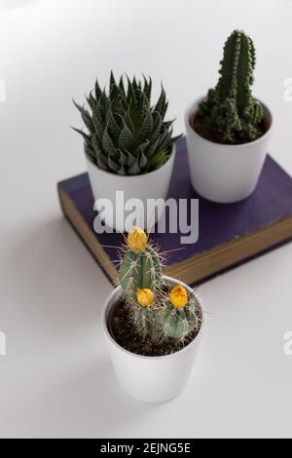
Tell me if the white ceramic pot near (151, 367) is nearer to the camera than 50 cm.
No
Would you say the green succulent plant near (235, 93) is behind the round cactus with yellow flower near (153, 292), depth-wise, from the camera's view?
Yes
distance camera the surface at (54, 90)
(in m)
1.004 m from the camera.
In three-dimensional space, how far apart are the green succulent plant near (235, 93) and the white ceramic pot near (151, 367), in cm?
Roughly 21.6 cm.
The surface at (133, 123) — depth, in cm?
Estimated at 77.3 cm.
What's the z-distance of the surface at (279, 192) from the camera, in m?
I'd say 0.845 m.
